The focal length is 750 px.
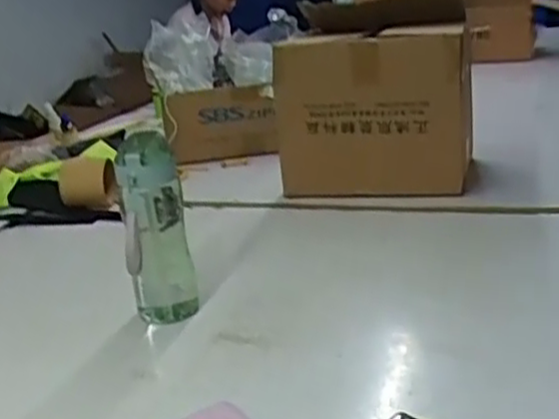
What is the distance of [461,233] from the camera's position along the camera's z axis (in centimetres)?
106.3

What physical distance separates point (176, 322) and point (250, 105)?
2.199 ft

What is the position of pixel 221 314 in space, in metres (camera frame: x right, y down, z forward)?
(-0.066, 0.118, 0.841)

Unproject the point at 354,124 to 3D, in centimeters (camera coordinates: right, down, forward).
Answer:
(11.4, -12.9, 112.2)

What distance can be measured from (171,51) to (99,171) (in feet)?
1.132

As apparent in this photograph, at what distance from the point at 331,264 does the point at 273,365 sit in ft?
1.245

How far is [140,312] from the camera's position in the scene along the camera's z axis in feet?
2.777

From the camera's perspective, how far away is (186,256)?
85.0 cm

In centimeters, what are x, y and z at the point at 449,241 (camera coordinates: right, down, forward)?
(24.8, 4.7, 107.7)

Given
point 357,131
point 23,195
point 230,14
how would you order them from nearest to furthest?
point 357,131 → point 23,195 → point 230,14

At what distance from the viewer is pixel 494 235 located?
1.064m

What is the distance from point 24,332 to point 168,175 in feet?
0.824

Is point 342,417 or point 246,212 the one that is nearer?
point 342,417

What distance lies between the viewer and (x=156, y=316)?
0.871 m

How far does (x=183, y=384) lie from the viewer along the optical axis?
2.471ft

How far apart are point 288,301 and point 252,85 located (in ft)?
1.739

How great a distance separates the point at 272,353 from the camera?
0.750m

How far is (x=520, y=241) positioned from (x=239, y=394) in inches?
21.81

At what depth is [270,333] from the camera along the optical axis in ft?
2.559

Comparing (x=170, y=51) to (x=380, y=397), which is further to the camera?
(x=170, y=51)

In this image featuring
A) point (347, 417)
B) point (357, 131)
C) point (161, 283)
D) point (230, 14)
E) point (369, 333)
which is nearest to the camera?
point (347, 417)

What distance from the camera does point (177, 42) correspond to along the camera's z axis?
142.7 centimetres

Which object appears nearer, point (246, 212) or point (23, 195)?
point (246, 212)
